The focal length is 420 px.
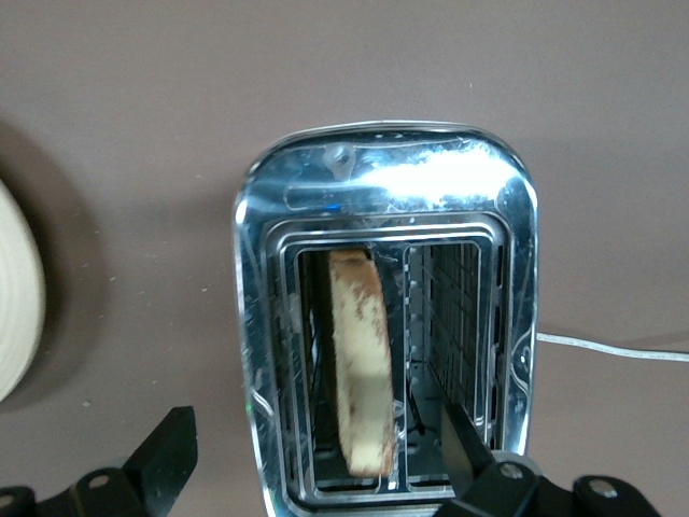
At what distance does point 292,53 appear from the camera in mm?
350

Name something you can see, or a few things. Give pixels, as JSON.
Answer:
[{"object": "white cord", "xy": [614, 349]}]

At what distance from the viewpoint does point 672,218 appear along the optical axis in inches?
15.10

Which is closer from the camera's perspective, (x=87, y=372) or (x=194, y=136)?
(x=194, y=136)

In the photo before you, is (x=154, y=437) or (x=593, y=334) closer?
(x=154, y=437)

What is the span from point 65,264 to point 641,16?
552 millimetres

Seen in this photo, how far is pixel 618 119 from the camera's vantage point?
14.35 inches

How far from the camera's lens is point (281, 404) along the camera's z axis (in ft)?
0.721

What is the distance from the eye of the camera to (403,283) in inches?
8.19

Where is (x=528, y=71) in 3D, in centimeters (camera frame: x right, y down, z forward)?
(15.6, -16.2, 35.6)

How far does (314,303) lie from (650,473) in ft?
1.482

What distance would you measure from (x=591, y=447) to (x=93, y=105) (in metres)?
0.584

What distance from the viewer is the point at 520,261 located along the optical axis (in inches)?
7.99

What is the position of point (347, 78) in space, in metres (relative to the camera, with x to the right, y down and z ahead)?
(0.000, -0.156, 0.355)

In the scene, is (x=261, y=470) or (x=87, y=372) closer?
(x=261, y=470)

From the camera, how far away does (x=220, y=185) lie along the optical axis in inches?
14.65

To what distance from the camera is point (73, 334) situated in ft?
1.309

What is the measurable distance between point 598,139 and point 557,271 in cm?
12.4
